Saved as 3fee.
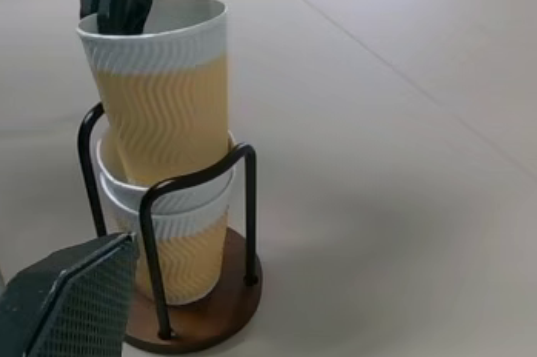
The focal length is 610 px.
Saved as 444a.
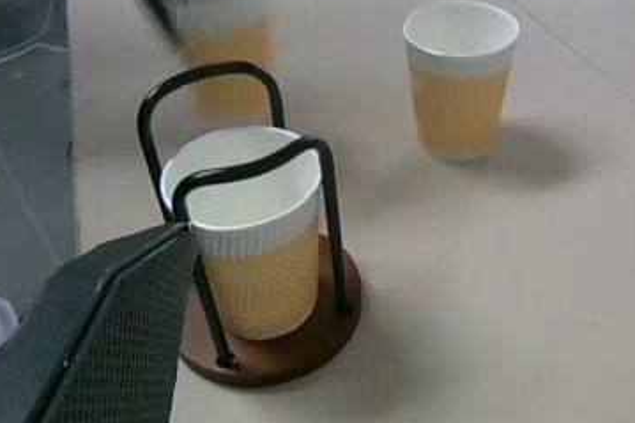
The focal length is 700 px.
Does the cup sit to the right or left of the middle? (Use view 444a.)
Right
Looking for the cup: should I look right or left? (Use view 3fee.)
Left
